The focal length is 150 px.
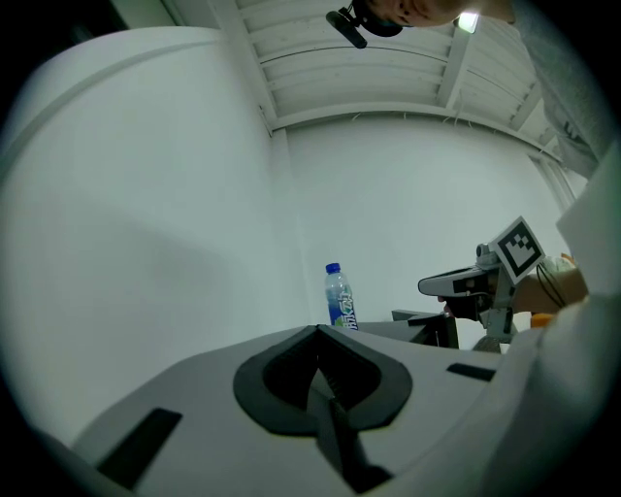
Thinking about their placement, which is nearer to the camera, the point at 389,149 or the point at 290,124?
the point at 389,149

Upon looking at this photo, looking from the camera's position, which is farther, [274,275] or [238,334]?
[274,275]

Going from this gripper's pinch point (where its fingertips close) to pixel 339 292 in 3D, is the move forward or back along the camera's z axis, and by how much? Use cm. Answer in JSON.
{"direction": "forward", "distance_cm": 23.4}

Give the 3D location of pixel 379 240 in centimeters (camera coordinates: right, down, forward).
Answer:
(39.8, -5.5, 81.2)

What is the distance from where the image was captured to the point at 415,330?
0.271 meters

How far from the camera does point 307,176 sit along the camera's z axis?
3.342ft

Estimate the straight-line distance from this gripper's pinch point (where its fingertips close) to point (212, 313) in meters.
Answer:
0.337

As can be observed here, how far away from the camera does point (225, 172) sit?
464mm

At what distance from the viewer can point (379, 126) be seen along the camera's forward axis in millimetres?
1120

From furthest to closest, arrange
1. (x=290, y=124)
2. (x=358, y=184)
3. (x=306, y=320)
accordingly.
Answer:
(x=290, y=124) > (x=358, y=184) > (x=306, y=320)

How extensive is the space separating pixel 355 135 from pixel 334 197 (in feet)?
2.495

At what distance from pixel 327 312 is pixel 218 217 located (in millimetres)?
651

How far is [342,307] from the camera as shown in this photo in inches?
12.97

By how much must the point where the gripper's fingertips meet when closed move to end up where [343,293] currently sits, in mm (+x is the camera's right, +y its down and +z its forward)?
(67, 54, 233)

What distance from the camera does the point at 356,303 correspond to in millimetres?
729

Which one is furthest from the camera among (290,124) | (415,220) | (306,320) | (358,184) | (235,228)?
(290,124)

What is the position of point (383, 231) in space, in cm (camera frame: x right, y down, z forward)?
(43.0, -10.8, 82.4)

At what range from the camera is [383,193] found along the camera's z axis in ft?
2.948

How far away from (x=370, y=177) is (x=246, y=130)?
2.835ft

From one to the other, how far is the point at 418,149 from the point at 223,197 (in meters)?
1.553

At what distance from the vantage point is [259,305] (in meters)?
0.526

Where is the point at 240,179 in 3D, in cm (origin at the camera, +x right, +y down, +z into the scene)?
(-31.4, -30.9, 56.8)

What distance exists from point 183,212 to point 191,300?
0.205m

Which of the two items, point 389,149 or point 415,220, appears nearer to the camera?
point 415,220

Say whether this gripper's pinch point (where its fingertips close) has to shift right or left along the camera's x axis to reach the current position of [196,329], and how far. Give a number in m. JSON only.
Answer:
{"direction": "left", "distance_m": 0.258}

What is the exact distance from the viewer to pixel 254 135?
2.623 ft

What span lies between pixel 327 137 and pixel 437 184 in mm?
1012
